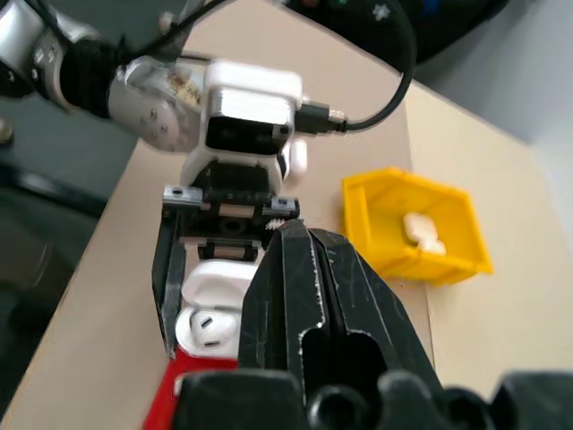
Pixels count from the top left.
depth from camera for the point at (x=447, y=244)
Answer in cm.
Roughly 48.0 cm from the viewpoint.
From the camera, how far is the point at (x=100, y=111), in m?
Approximately 0.285 m.
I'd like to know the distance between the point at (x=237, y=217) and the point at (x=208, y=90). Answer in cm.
Straight line: 6.7 cm.
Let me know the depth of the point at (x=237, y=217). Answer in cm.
19.3 cm, roughly.
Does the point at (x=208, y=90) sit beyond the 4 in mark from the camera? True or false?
true
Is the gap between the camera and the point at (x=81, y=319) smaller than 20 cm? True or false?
false
